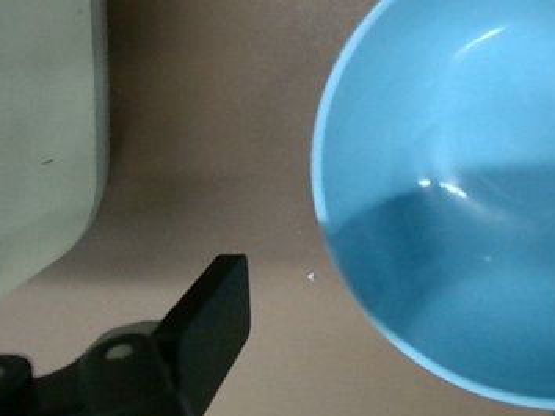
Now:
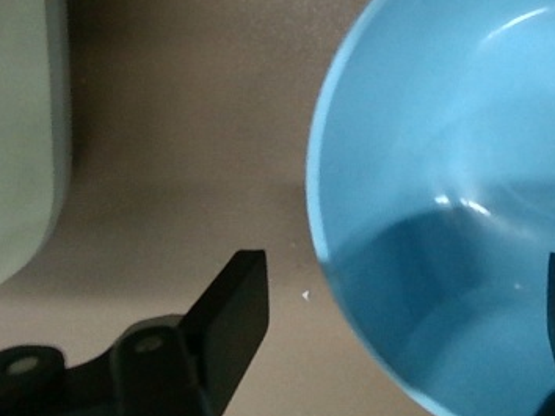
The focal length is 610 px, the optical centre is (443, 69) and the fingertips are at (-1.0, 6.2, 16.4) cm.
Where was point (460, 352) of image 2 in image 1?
[440, 312]
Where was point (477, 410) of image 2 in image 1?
[454, 360]
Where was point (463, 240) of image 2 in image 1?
[443, 219]
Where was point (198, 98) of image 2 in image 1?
[218, 102]
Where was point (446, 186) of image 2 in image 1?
[430, 175]
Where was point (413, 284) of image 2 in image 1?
[400, 255]
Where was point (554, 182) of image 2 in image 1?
[522, 174]
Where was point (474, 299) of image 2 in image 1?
[452, 268]
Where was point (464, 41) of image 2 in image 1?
[445, 52]
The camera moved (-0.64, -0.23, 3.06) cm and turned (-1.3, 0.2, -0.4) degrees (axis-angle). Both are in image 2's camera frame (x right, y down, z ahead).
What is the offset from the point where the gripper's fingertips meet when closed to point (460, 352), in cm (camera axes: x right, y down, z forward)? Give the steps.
Same point in image 1: (440, 312)
Lens distortion: small
With the camera's turn undone = (440, 312) rotated by (1.3, -0.2, 0.4) degrees = (436, 296)
Parallax in y = 296 - 352 = -56 px
Pixels from centre = 296 - 69 = 227 px
Depth = (focal length × move down - pixels from centre × move ahead) / parallax = (610 × (-0.23) - 227 × 3.06) / (-56) = (-140.3 - 694.62) / (-56) = -834.92 / (-56) = 14.9 cm
Right of the camera = (x - centre x) × depth / focal length = (460 - 443) × 14.9 / 610 = 0.4 cm
Down from the camera = (y - centre y) × depth / focal length = (352 - 69) × 14.9 / 610 = 6.9 cm
Offset = (right, down, depth) - fingertips = (0.4, 6.9, 14.9) - (-1.0, 6.2, 16.4) = (1.4, 0.7, -1.5) cm
Between the fingers? yes
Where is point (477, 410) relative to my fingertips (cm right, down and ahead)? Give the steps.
Same point in image 1: (454, 360)
Lens distortion: small
With the camera's turn undone = (454, 360) rotated by (1.3, -0.2, 0.4) degrees = (450, 343)
Parallax in y = 343 - 410 = -67 px
Pixels from centre = 343 - 69 = 274 px
Depth = (focal length × move down - pixels from centre × move ahead) / parallax = (610 × (-0.23) - 274 × 3.06) / (-67) = (-140.3 - 838.44) / (-67) = -978.74 / (-67) = 14.6 cm
Right of the camera = (x - centre x) × depth / focal length = (477 - 443) × 14.6 / 610 = 0.8 cm
Down from the camera = (y - centre y) × depth / focal length = (410 - 69) × 14.6 / 610 = 8.2 cm
Offset = (right, down, depth) - fingertips = (0.8, 8.2, 14.6) - (-1.0, 6.2, 16.4) = (1.8, 2.0, -1.8) cm
Between the fingers? no
